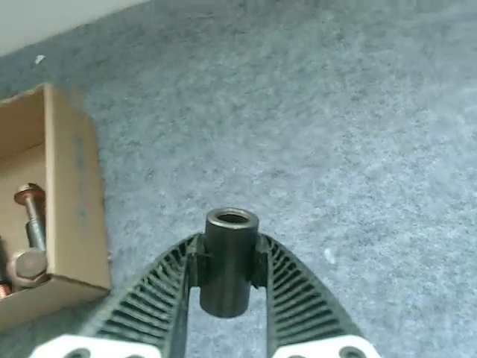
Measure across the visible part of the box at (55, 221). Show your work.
True size ≈ 15.6 cm
Endpoints: (55, 87), (55, 310)
Size in the image = 310 − 87 = 223 px
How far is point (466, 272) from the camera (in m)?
0.178
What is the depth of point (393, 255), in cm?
19.0
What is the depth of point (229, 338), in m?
0.190
